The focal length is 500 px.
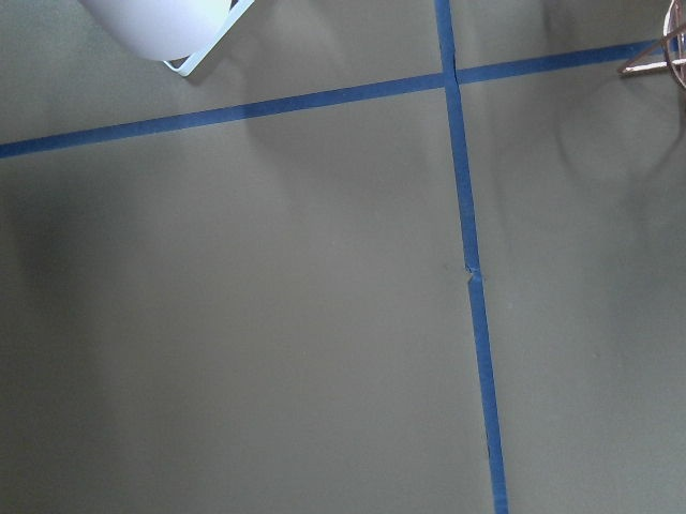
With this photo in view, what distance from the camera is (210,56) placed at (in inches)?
13.62

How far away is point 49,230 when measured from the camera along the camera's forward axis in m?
0.36

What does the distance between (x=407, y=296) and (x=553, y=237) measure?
106 millimetres

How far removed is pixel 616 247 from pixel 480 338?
0.360 ft

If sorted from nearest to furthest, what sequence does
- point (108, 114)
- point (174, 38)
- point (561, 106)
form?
point (174, 38), point (561, 106), point (108, 114)

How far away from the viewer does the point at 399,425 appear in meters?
0.36

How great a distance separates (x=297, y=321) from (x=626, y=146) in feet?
0.83

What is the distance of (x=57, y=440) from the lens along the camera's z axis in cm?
37.6

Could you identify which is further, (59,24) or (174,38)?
(59,24)

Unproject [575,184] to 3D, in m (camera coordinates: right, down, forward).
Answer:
(0.156, -0.051, 0.335)

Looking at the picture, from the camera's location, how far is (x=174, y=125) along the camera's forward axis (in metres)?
0.35

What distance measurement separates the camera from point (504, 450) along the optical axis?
353 millimetres

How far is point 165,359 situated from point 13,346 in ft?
0.39

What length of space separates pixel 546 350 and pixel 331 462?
0.17 meters

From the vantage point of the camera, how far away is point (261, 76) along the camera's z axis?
34.4cm

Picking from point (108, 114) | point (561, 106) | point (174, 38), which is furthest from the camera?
point (108, 114)

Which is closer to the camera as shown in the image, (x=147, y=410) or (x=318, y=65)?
(x=318, y=65)

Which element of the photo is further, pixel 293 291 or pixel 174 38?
pixel 293 291

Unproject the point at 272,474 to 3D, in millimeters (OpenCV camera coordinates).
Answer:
(-52, 158, 366)

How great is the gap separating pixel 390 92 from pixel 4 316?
32.7cm

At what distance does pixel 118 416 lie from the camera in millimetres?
371

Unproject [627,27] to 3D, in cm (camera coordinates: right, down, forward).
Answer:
(18.6, -15.3, 32.5)

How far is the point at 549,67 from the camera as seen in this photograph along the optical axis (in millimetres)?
330
